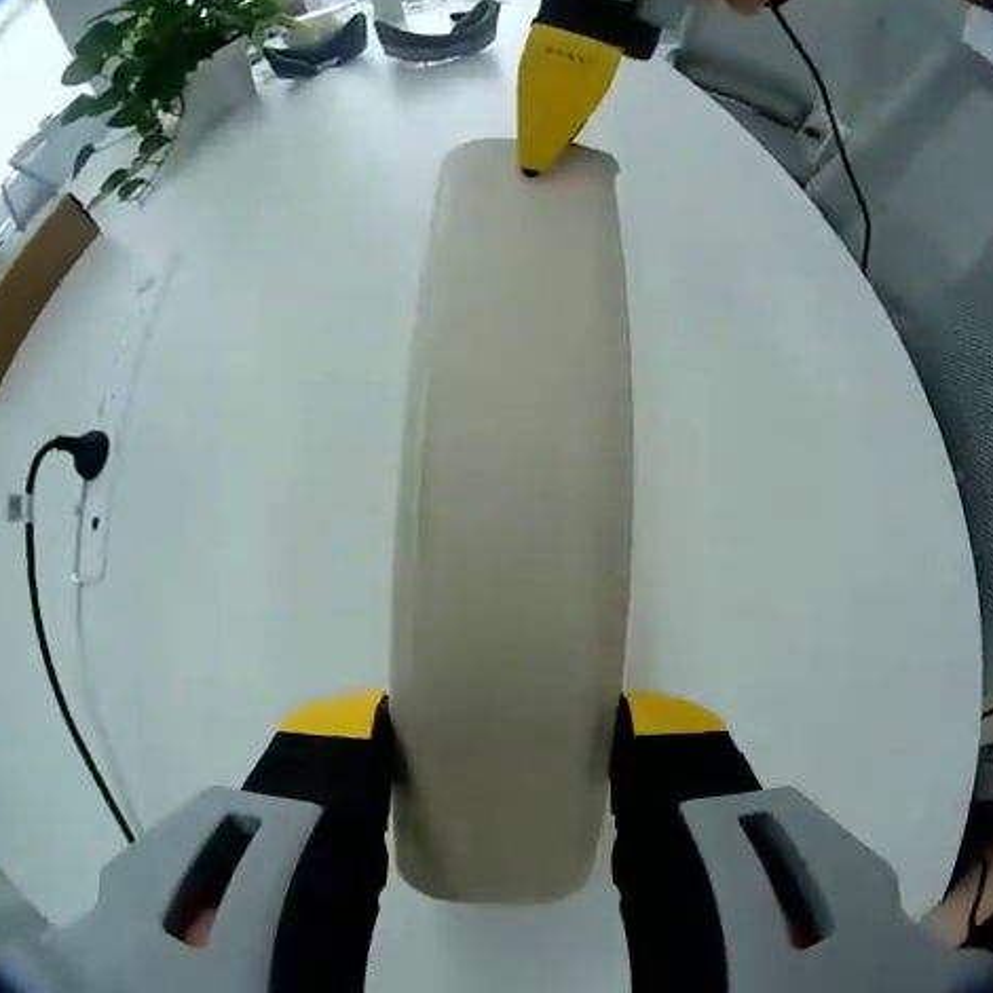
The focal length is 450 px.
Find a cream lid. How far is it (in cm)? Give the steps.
Location: (512, 529)
Endpoints: (395, 516), (629, 527)
Span in the image = √((629 - 395)² + (527 - 516)²) = 234 px
Physical span ≈ 5.5 cm
Distance = focal length × physical span / span in the image = 450 × 5.5 / 234 = 10.6 cm
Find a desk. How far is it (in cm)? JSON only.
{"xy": [239, 529], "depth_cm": 19.6}
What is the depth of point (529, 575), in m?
0.096
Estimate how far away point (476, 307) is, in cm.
10.3
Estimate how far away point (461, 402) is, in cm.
10.0
